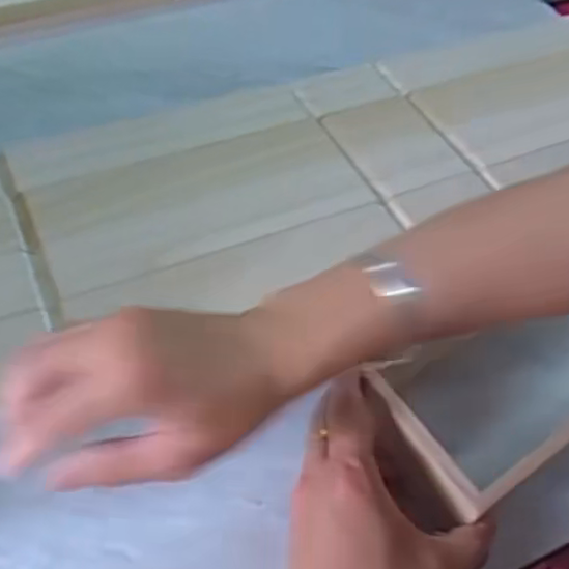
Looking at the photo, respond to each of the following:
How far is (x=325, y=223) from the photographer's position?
0.543m

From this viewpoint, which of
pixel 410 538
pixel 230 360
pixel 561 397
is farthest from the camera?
pixel 561 397

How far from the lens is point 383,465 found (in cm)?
42.4

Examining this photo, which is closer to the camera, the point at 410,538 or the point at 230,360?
the point at 230,360

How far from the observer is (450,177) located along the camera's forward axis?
1.931 ft

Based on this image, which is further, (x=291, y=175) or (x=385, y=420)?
(x=291, y=175)

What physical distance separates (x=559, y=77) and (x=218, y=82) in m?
0.355

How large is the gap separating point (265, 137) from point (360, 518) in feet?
1.163

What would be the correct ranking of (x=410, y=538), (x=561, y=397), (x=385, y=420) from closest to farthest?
(x=410, y=538), (x=385, y=420), (x=561, y=397)

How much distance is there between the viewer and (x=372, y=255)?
348 millimetres

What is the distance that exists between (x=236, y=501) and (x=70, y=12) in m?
0.526

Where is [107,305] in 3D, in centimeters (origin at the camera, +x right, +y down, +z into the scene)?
(-12.8, 1.4, 48.1)

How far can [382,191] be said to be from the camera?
1.868 feet

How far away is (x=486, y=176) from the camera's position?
0.597 meters

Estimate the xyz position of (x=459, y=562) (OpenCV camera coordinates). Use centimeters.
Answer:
(8.8, 13.9, 35.9)

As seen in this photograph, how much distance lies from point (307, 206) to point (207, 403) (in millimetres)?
275

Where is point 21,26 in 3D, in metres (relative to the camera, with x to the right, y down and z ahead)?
(-0.270, -0.265, 0.656)

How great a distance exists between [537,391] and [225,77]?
402 mm

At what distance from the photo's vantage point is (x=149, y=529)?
15.70 inches

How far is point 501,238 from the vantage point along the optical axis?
33.1cm

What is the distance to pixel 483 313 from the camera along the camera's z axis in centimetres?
34.7

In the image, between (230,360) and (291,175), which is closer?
(230,360)

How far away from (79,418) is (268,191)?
303 mm
